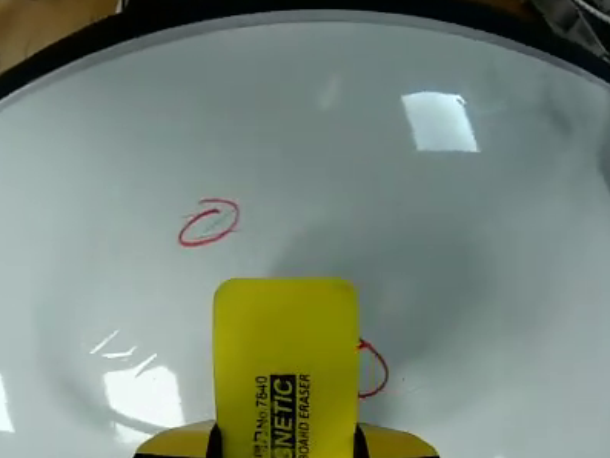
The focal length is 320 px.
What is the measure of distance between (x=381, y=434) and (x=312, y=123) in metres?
0.157

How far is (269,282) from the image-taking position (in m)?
0.096

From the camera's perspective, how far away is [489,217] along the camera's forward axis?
6.96 inches

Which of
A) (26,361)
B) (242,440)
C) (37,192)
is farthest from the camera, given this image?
(37,192)

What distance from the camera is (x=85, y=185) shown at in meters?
0.165

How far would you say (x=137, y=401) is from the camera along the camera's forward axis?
0.141 meters

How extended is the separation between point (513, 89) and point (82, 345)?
348 millimetres

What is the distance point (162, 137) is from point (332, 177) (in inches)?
3.98

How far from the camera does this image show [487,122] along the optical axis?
19.2 cm

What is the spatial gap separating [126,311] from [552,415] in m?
0.291

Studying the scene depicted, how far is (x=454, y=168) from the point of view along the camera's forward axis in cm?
18.1

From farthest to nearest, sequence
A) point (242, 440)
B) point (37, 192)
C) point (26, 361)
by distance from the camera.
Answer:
point (37, 192) > point (26, 361) > point (242, 440)

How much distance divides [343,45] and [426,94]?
0.207 feet

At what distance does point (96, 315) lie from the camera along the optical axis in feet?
0.490

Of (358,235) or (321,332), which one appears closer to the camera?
(321,332)

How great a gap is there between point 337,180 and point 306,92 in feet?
0.195

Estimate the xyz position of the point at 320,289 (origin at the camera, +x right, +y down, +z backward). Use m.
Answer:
(0.005, 0.018, -0.096)

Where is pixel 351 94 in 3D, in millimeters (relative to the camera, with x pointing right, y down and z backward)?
(28, -83, -186)

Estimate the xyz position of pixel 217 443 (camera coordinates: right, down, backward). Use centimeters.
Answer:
(-2.6, 6.2, -7.7)

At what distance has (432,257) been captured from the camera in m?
0.169

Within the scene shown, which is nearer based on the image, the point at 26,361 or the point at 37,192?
the point at 26,361

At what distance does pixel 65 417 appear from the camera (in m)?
0.133

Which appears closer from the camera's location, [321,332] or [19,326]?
[321,332]
